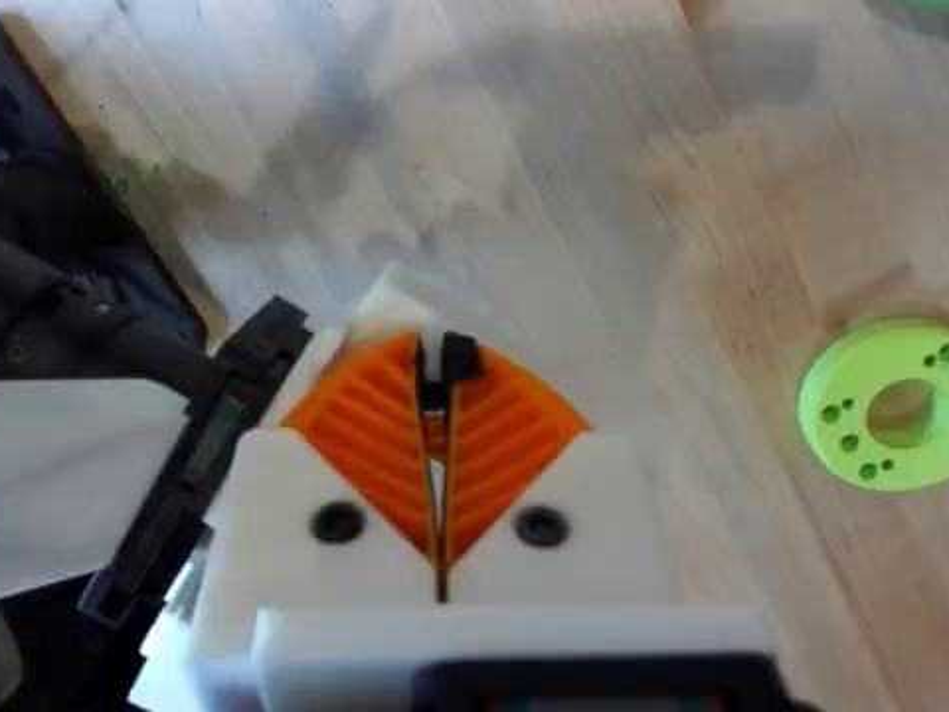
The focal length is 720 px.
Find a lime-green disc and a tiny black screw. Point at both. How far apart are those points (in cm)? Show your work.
Lime-green disc: pixel (904, 386), depth ~ 36.2 cm
Tiny black screw: pixel (339, 523), depth ~ 12.6 cm
Gap in the image plane ~ 25.5 cm
Depth gap = 36.2 - 12.6 = 23.6 cm
Total distance = sqrt(gap in the image plane**2 + depth gap**2) = sqrt(25.5**2 + 23.6**2) = 34.7 cm
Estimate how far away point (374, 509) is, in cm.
12.9
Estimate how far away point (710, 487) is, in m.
0.396
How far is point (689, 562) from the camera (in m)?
0.410
